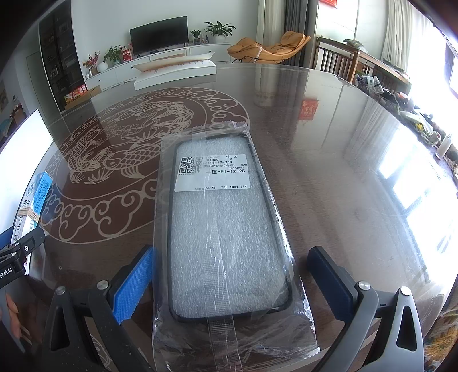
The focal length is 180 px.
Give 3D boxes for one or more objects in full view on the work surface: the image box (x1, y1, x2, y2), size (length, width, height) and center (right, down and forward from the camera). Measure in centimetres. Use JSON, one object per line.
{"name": "packaged black phone case", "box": [153, 122, 319, 371], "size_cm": [21.1, 9.3, 2.0], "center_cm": [-1.2, 2.2, 12.2]}

